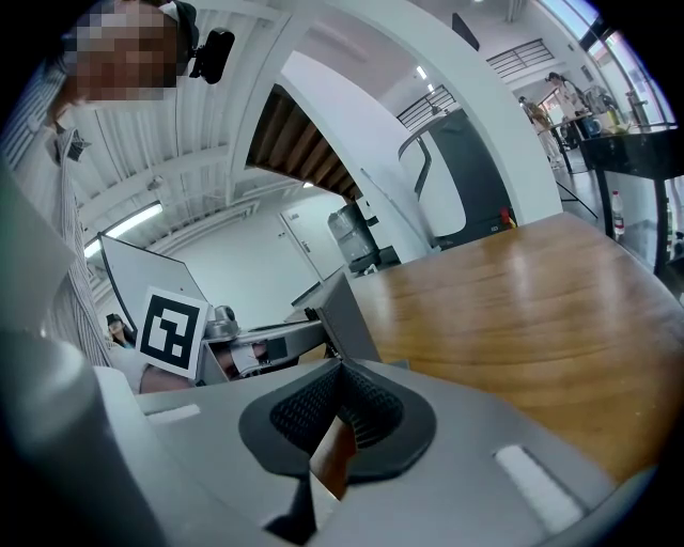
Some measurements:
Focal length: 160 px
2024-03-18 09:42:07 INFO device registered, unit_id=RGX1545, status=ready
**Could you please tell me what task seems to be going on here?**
Someone seems to be working with hand-held grippers beside a wooden table, though the exact task isn't clear.

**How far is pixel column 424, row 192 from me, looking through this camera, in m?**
1.094 metres

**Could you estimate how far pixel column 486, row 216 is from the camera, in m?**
0.825 metres

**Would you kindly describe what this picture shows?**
A wide-angle view from a gripper shows its grey and black jaws, a square black-and-white marker, a wooden surface, and a white-walled room with people in it.

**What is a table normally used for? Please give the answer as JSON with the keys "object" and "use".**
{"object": "table", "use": "holding things on a flat surface for working or eating"}

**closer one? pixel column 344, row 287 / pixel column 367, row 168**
pixel column 344, row 287

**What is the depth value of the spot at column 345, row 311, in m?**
0.142 metres

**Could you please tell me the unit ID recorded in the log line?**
The unit ID in the log line is RGX1545.

